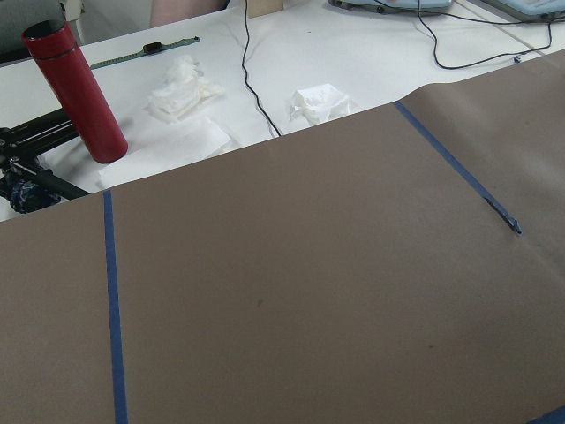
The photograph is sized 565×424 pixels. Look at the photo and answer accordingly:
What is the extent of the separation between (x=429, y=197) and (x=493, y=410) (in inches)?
8.59

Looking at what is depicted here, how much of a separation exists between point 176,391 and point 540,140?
0.482m

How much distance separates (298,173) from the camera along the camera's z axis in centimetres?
49.6

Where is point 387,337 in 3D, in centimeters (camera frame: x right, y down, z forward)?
(9.0, 10.6, 35.3)

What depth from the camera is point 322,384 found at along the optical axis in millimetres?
334

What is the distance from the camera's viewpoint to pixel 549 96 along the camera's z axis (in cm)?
53.6

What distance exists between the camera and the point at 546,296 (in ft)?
1.186

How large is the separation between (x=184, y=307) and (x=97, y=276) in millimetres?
109

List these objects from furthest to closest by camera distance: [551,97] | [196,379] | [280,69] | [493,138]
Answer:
[280,69] → [551,97] → [493,138] → [196,379]

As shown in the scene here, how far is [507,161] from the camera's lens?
1.546ft

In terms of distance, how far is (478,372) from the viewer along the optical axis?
0.327 m

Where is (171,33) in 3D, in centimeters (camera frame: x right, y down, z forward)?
(-27.6, -45.0, 101.8)

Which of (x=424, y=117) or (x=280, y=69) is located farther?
(x=280, y=69)

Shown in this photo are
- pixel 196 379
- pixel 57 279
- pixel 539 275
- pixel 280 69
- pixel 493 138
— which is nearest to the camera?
pixel 196 379

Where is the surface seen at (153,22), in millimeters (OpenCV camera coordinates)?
(-363, -536, 1145)

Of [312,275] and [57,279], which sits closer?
[312,275]

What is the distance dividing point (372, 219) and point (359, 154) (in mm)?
105

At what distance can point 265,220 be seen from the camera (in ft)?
1.492

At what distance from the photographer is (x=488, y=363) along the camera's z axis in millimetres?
331

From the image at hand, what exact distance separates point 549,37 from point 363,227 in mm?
695

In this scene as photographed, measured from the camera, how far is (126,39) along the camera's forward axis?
102.2 centimetres

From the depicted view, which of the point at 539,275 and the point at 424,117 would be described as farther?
the point at 424,117

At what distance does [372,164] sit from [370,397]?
26.7 centimetres
